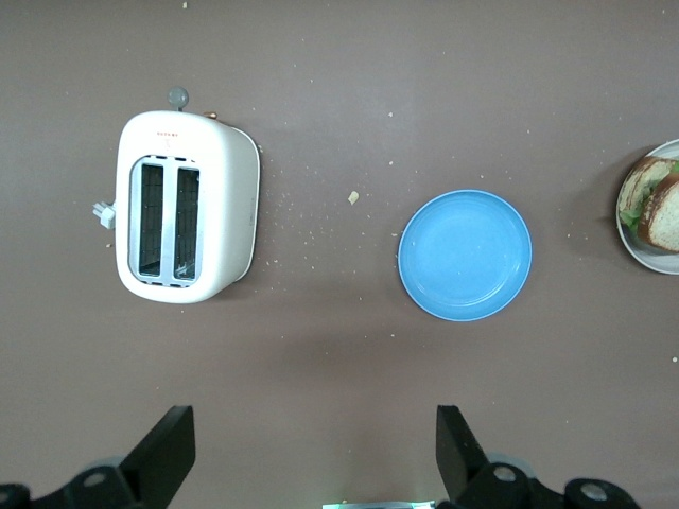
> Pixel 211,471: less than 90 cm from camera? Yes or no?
Yes.
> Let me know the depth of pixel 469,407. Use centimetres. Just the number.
67.0
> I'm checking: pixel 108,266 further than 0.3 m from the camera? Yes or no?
Yes.
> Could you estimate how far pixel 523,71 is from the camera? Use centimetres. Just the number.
58.2
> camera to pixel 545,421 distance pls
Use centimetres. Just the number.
67.0
